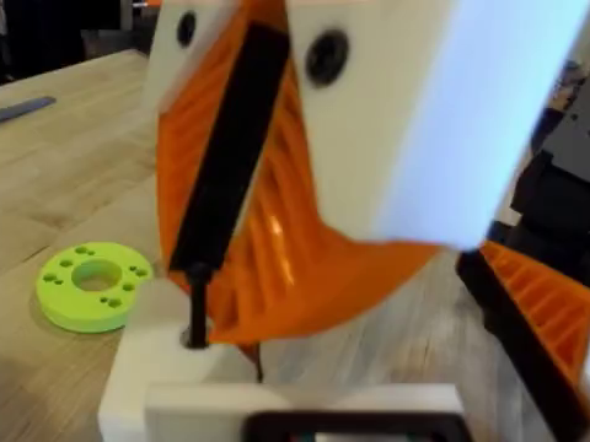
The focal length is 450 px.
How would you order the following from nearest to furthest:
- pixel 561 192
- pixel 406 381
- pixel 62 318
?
pixel 62 318, pixel 406 381, pixel 561 192

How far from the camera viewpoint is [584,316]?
10.3 centimetres

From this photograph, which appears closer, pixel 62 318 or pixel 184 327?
pixel 184 327

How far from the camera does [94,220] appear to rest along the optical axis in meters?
0.426

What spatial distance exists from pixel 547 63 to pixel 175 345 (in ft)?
0.348

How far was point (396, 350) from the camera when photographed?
377 mm

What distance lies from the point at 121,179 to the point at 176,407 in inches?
17.43

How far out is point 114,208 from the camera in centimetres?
45.0

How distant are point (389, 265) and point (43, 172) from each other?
481 millimetres

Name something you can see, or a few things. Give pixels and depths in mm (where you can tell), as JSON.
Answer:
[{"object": "holder", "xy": [154, 361], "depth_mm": 114}, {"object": "thin dark screw", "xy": [193, 306]}]

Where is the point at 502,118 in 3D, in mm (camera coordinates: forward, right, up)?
(90, 40, 20)

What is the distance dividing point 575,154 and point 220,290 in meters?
0.343

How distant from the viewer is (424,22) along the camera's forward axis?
8.1 centimetres

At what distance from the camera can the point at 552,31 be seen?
8.7 centimetres

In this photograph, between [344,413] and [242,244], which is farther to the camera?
[242,244]

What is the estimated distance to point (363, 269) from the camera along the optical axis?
4.02 inches

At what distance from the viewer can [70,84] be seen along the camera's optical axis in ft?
2.212

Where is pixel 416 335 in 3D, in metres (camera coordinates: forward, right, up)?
(0.396, 0.104, -0.099)
